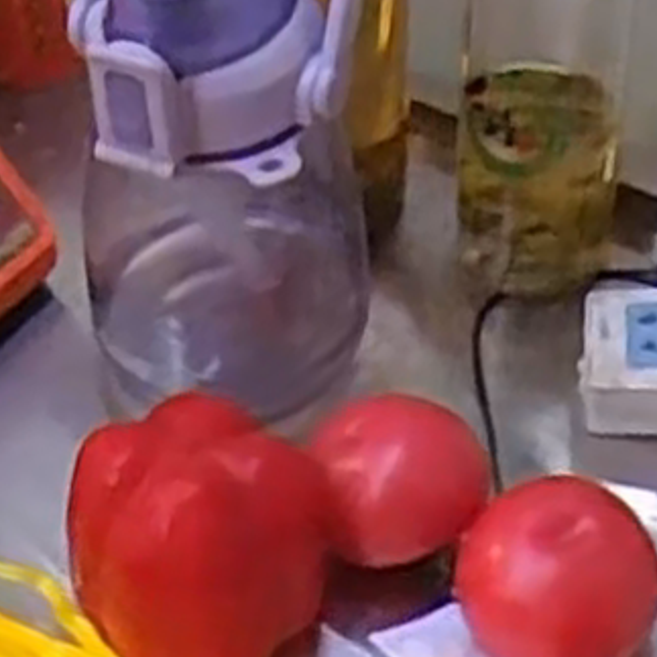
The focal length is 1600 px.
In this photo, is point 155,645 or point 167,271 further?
point 167,271

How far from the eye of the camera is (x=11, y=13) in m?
0.803

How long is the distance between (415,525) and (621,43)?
26.8 centimetres

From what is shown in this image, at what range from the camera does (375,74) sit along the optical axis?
0.692m

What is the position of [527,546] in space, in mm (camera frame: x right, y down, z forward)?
(68, 74, 548)

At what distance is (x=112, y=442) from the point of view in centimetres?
54.2

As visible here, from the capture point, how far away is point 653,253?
0.742 m

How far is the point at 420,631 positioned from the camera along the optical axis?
574mm

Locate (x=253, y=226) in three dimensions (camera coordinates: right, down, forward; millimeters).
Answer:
(-31, -42, 668)

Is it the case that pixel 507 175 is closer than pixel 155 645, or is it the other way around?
pixel 155 645

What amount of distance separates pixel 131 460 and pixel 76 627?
0.243 feet

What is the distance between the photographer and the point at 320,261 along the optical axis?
684mm

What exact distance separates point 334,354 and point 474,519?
0.417 feet

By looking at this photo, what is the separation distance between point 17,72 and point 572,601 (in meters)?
0.434

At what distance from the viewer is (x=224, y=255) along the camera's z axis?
0.675 meters

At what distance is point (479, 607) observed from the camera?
56.7 cm

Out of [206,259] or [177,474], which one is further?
[206,259]

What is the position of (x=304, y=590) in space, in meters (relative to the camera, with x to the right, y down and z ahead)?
(-0.009, 0.091, 0.555)

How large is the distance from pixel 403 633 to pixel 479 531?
46 millimetres

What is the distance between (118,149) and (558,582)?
0.210m

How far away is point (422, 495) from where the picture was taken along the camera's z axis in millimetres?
573
